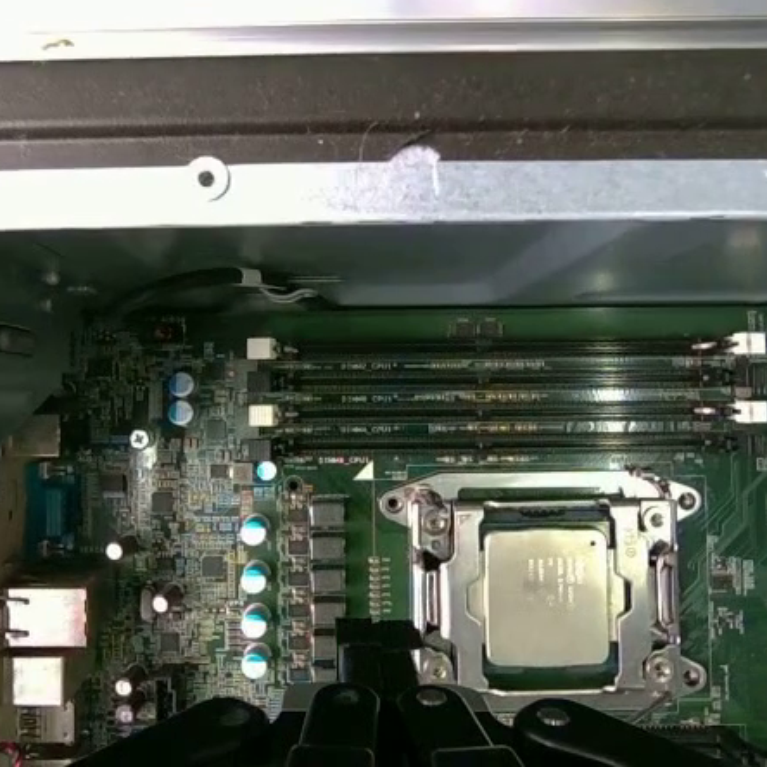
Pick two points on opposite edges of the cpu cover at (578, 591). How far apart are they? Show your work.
True size ~ 8.4 cm
Opposite edges: (410, 595), (677, 590)
Size in the image = sqrt((677 - 410)**2 + (595 - 590)**2) = 267 px
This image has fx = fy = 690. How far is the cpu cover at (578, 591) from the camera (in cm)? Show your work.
Depth = focal length * true size / size in the image = 690 * 8.4 / 267 = 21.7 cm
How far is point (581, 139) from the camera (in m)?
0.074
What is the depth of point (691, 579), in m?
0.218
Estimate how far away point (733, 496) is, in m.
0.219
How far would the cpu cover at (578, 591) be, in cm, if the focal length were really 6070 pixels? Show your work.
Depth = focal length * true size / size in the image = 6070 * 8.4 / 267 = 191.0 cm
